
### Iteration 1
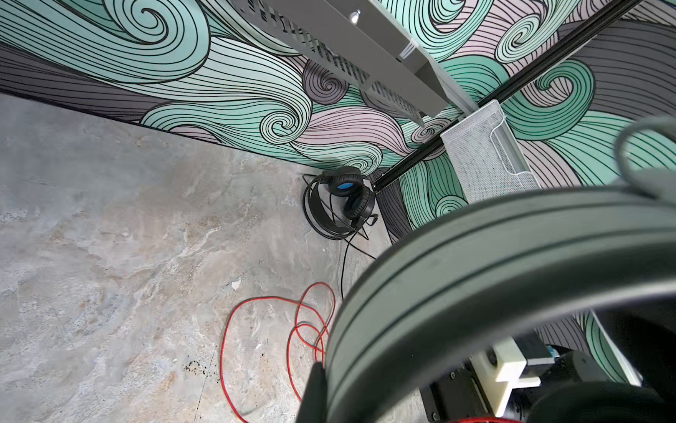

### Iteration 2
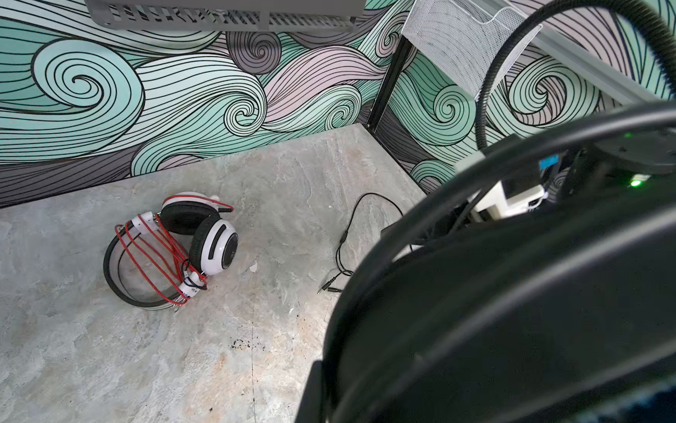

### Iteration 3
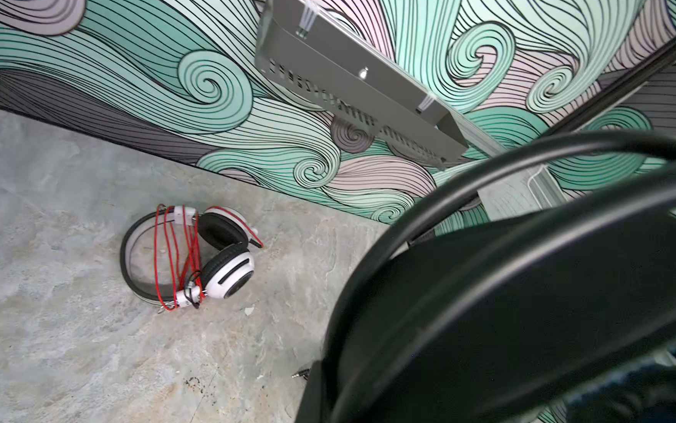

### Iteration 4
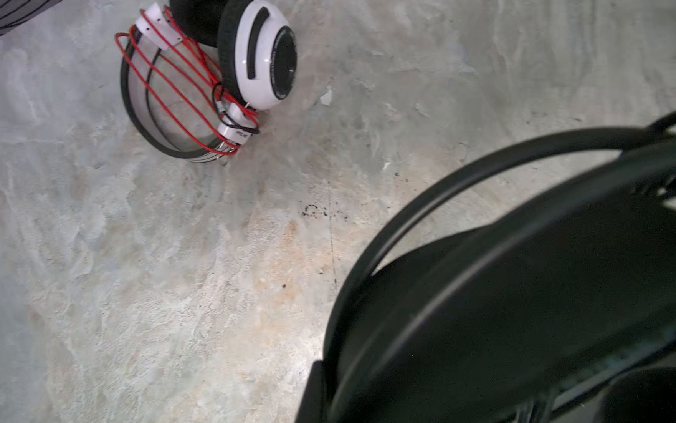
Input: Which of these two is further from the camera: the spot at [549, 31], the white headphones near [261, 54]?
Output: It would be the spot at [549, 31].
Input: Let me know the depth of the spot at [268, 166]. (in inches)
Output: I'd estimate 13.1 inches.
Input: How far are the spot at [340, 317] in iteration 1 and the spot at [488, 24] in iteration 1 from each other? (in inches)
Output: Around 27.8 inches.
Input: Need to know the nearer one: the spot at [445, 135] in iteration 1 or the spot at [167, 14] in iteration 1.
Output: The spot at [167, 14] in iteration 1 is nearer.
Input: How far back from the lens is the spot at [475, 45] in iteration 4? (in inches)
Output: The depth is 13.8 inches.
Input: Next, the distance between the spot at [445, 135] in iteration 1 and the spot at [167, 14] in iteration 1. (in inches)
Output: I get 26.6 inches.
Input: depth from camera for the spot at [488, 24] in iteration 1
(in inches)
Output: I'd say 22.5 inches.
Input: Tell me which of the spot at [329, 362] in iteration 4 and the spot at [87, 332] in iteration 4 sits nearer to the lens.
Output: Pretty sure it's the spot at [329, 362] in iteration 4.
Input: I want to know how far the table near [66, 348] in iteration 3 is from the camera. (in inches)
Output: Maybe 13.2 inches.
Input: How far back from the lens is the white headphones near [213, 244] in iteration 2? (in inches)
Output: 17.1 inches, roughly.
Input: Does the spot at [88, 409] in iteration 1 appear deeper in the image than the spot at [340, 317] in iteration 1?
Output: Yes.
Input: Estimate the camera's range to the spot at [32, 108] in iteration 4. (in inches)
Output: Its depth is about 13.7 inches.
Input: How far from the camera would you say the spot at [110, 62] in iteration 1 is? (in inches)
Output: Roughly 16.4 inches.
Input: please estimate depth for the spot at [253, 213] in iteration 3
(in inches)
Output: Depth: 24.7 inches.
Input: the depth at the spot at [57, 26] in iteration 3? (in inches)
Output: Somewhere near 15.8 inches.
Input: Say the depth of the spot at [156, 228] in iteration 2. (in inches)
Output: I'd estimate 18.6 inches.
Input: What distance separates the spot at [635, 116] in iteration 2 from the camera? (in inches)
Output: I'd say 2.5 inches.
